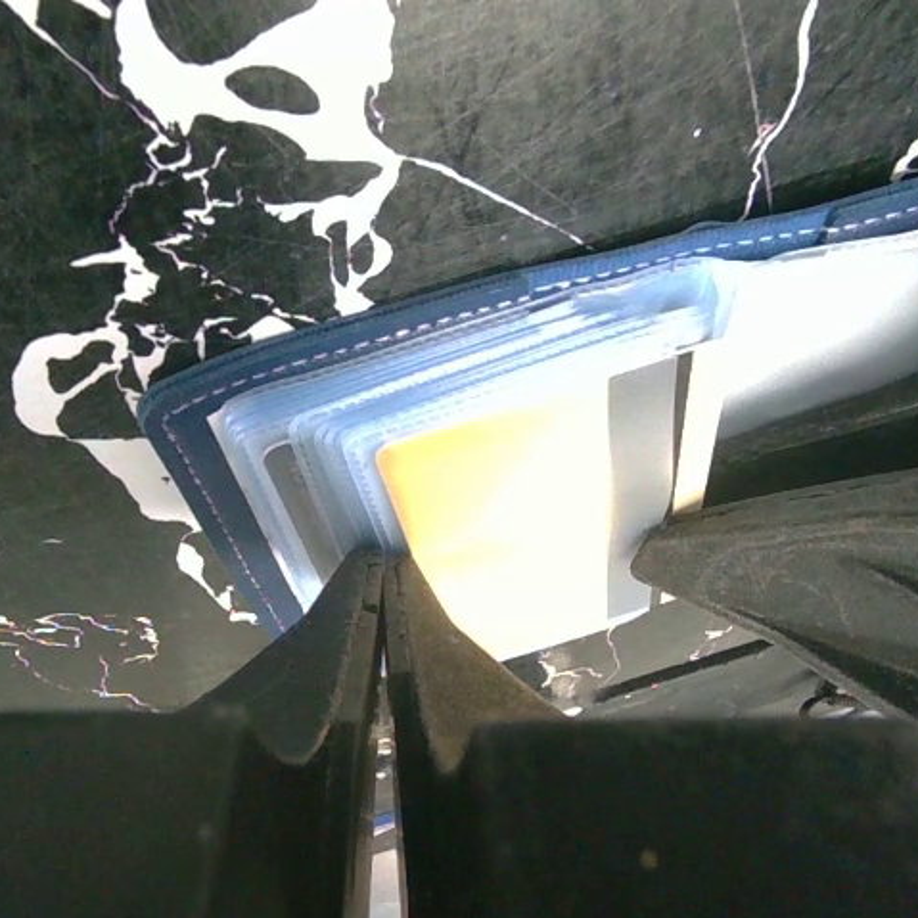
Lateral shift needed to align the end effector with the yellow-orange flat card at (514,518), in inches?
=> right by 0.9 inches
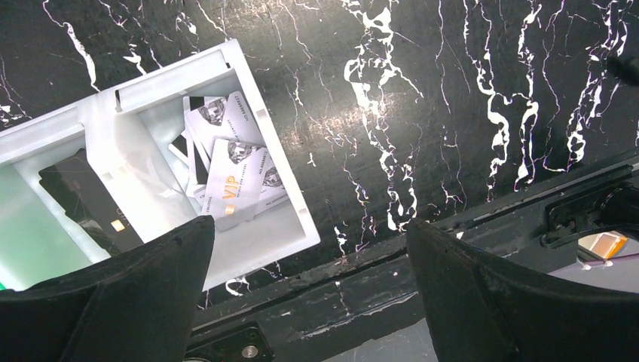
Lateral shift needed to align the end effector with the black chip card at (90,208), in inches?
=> left by 8.2 inches
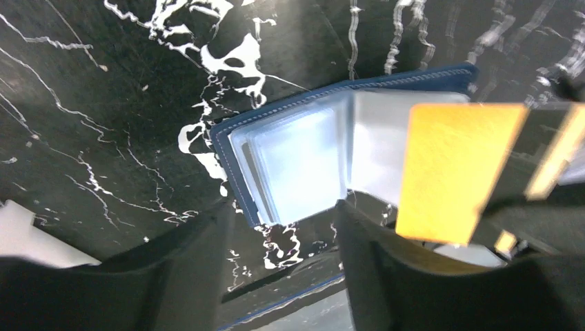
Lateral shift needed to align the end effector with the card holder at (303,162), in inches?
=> right by 0.5 inches
